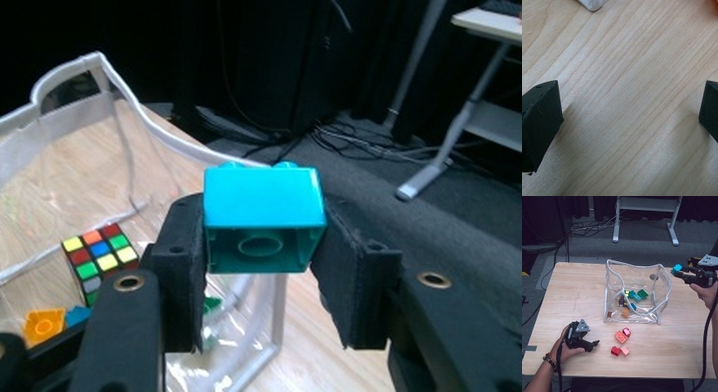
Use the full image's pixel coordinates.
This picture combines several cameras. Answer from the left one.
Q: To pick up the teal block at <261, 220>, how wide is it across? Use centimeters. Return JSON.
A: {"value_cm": 2.9}
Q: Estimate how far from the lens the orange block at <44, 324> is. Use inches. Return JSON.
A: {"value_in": 12.1}
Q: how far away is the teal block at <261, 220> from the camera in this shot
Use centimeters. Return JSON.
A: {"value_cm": 8.3}
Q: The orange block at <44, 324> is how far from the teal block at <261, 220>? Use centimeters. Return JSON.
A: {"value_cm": 30.1}
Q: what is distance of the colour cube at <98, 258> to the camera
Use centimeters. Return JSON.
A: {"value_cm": 32.2}
